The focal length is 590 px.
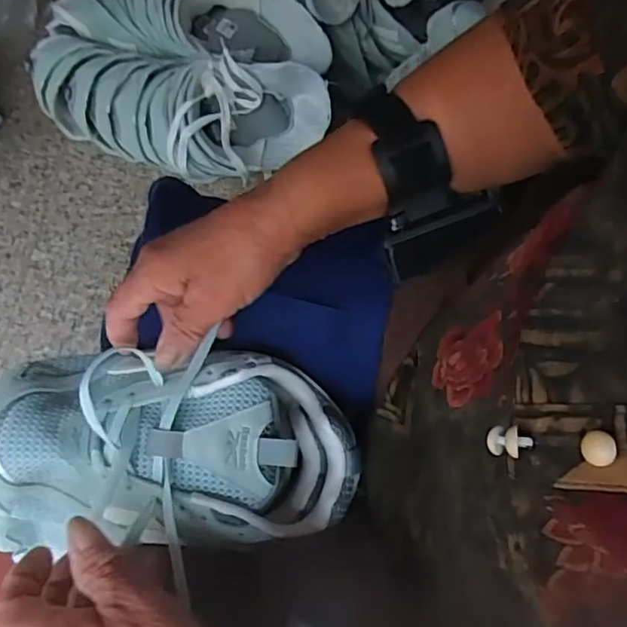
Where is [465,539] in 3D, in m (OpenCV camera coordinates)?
(0.075, 0.112, 0.294)

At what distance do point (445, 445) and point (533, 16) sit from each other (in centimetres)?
21.6

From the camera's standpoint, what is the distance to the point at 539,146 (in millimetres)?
307

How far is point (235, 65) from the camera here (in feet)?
2.730

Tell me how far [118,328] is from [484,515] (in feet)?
0.743

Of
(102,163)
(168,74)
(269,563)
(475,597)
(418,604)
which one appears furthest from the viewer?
(102,163)

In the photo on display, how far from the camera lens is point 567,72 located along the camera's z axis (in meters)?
0.281

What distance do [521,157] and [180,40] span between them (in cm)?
73.1

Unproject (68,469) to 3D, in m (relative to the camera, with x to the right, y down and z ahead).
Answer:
(-0.151, 0.097, 0.365)

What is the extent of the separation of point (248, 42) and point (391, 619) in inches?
33.41

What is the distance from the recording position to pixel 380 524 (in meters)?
0.370

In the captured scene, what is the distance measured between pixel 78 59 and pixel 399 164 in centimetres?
80.5

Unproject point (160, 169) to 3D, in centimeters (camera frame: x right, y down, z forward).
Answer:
(-24.7, -23.2, 95.5)

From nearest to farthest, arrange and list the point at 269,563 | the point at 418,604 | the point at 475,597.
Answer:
the point at 475,597 → the point at 418,604 → the point at 269,563

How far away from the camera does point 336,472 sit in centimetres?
37.4

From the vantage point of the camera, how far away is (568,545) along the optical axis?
0.194 meters

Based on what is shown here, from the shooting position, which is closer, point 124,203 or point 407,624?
point 407,624

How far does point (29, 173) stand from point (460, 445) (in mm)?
920

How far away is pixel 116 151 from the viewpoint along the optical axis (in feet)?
3.167

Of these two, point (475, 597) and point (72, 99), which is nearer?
point (475, 597)

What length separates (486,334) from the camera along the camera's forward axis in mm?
327

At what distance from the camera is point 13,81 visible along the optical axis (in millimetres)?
1065

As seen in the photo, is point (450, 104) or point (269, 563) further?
point (269, 563)
